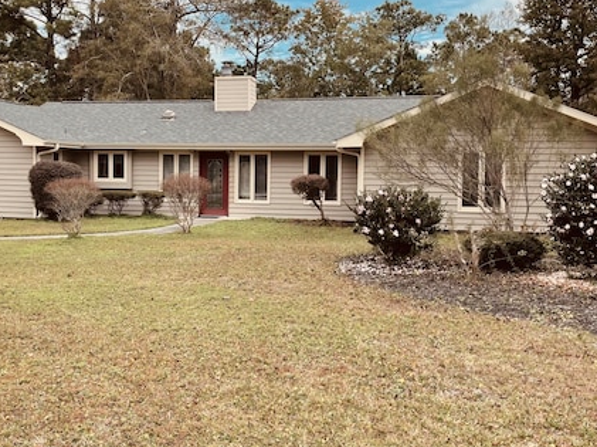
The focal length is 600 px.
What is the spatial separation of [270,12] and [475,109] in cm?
2554

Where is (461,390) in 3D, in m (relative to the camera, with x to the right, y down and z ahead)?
(1.15, 1.19, 4.48)

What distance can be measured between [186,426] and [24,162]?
1480cm

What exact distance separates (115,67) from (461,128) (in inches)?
968

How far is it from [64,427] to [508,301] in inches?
219

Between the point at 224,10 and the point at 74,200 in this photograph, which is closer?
the point at 74,200

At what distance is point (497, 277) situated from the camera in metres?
9.10

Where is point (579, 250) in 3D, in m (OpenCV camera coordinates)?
(3.98, 0.37, 9.03)

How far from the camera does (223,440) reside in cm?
356

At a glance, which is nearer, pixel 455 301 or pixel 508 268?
pixel 455 301

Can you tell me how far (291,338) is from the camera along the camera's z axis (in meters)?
5.58

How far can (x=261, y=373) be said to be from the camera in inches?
184

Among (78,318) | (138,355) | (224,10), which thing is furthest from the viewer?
(224,10)

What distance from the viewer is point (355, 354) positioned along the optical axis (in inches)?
205

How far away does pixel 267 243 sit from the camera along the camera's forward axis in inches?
486

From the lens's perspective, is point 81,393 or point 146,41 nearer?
point 81,393

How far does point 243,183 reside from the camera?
17.9m

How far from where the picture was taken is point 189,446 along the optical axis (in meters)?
3.47

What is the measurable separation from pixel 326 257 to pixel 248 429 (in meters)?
7.06

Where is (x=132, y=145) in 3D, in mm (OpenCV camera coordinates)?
(-4916, -2311, 17387)

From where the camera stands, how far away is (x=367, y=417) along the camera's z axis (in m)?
3.96

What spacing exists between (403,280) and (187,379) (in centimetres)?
486

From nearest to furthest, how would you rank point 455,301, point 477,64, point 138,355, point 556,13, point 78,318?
1. point 138,355
2. point 78,318
3. point 455,301
4. point 477,64
5. point 556,13
